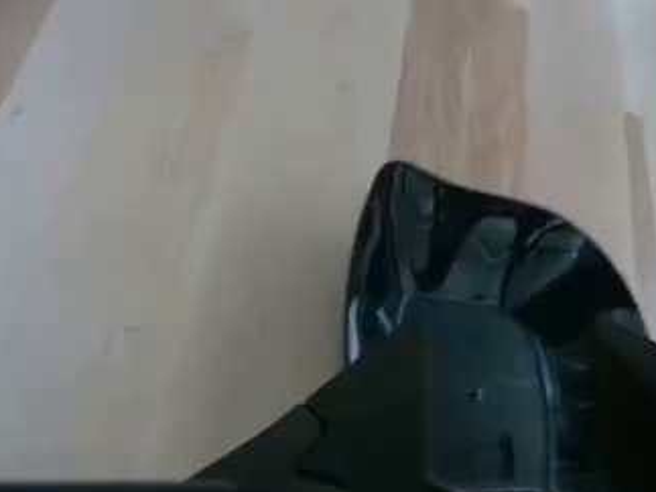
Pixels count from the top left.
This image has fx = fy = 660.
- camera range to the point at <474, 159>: 18.7 cm
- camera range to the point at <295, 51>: 18.0 cm
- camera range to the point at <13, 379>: 12.7 cm
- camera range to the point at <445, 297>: 13.6 cm
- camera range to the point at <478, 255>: 14.1 cm
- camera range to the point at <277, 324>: 14.7 cm
